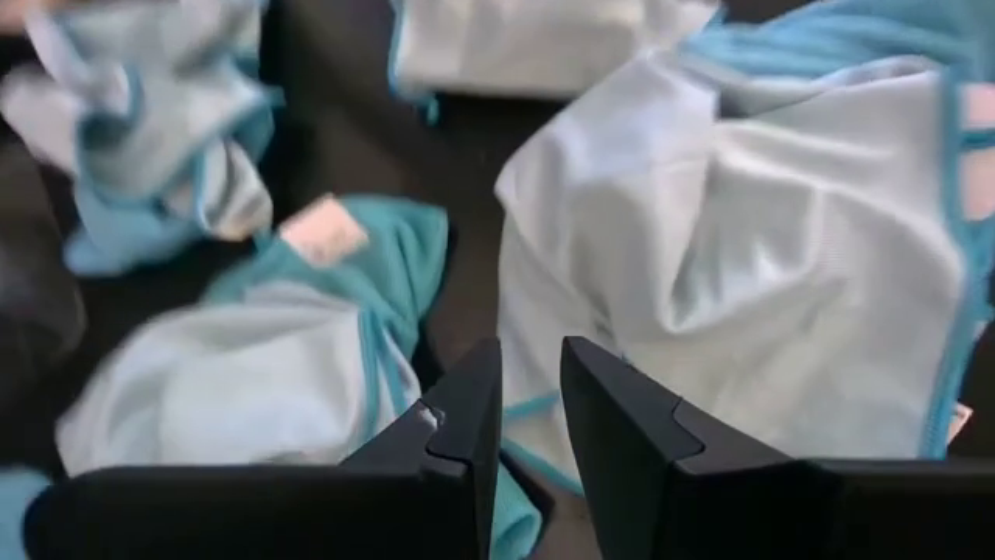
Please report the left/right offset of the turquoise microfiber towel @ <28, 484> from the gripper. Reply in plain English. Estimate: 31.5 centimetres to the left.
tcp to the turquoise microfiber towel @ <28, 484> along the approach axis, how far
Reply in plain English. Approximately 16.3 centimetres.
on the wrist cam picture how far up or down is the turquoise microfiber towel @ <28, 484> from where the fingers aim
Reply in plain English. Looks like 18.6 centimetres down.
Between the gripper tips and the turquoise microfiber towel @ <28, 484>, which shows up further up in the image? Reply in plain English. The gripper tips are further up in the image.
